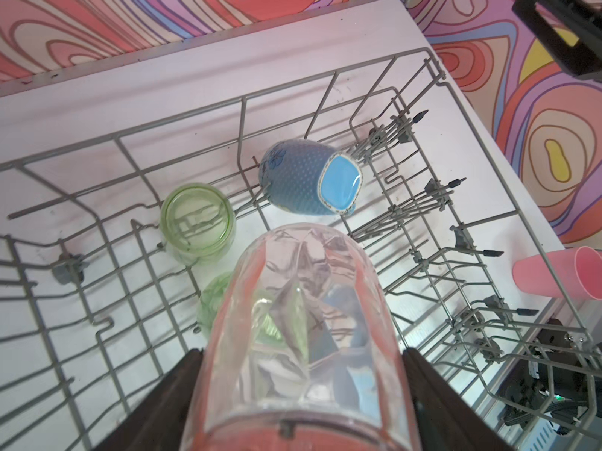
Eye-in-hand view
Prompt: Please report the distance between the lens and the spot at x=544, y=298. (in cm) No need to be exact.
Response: The spot at x=544, y=298 lies at roughly 50 cm from the camera.

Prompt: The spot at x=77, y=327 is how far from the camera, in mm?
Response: From the lens, the spot at x=77, y=327 is about 288 mm away.

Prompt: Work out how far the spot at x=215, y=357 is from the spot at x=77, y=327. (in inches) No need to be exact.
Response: The direct distance between the spot at x=215, y=357 and the spot at x=77, y=327 works out to 13 in.

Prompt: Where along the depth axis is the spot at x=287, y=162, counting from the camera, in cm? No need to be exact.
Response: Relative to the camera, the spot at x=287, y=162 sits at a depth of 25 cm.

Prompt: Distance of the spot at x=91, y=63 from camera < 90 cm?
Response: Yes.

